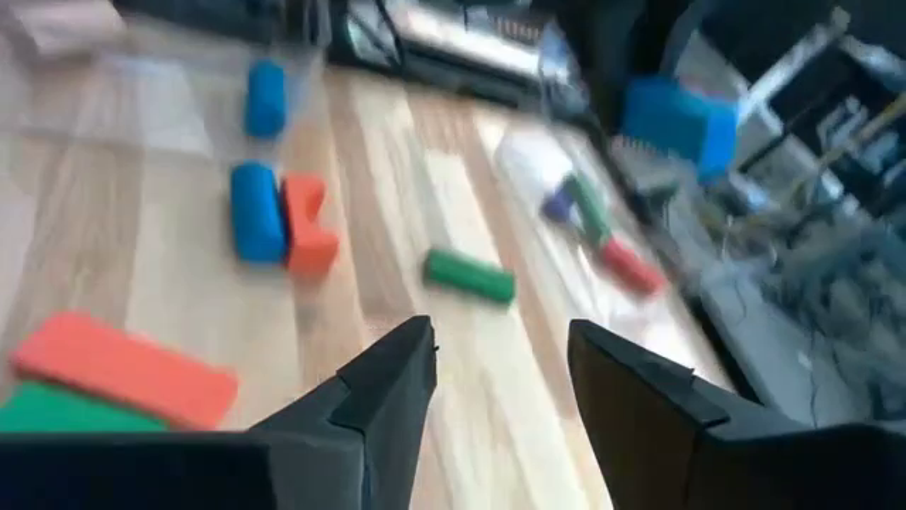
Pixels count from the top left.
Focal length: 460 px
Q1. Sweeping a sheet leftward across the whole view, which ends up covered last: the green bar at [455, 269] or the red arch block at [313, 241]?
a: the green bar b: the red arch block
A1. b

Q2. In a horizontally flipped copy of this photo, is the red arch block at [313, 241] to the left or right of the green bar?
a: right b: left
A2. a

